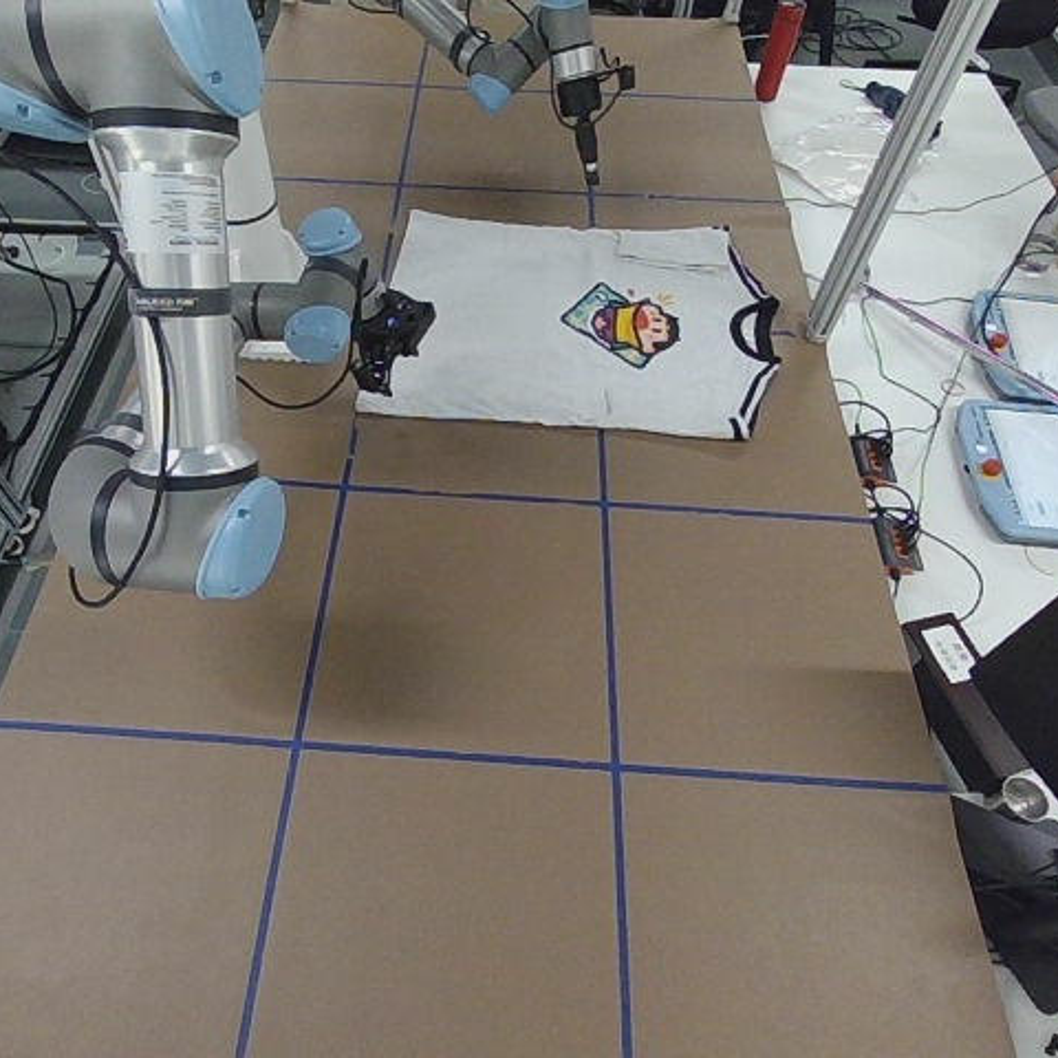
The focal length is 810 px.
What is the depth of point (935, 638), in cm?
114.6
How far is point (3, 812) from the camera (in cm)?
97.4
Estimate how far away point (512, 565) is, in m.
1.173
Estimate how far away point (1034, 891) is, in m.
0.981
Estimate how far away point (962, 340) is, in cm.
157.0
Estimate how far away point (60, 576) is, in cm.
115.6
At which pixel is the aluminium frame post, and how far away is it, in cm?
(957, 34), 101.5 cm
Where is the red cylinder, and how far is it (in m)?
(785, 34), 1.969 m
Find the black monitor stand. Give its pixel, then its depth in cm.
(1048, 900), 97.5 cm
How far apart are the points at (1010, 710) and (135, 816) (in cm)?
105.1
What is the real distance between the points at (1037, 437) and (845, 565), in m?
0.566
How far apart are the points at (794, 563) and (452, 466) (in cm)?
52.4
